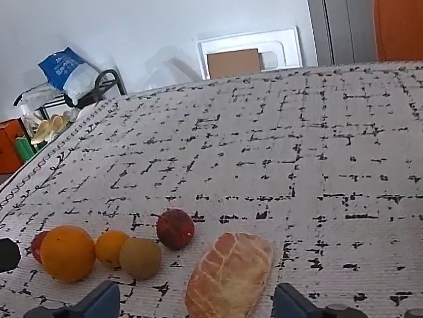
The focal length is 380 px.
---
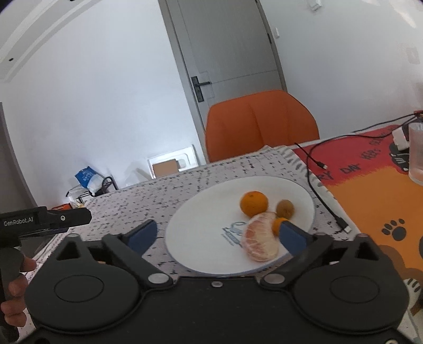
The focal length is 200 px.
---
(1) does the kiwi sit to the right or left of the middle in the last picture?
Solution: right
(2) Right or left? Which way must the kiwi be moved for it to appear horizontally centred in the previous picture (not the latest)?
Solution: right
